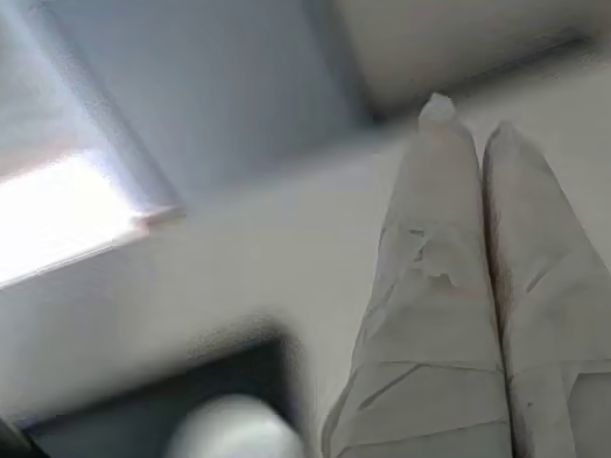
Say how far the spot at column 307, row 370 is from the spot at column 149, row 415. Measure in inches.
Somewhere around 5.8 in.
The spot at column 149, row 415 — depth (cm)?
It's roughly 68.5 cm from the lens.
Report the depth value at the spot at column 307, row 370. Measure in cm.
64.6 cm.
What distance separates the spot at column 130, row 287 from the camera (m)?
Around 0.794 m.
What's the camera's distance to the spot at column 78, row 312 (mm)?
795 mm, roughly.
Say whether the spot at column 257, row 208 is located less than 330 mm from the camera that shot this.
no
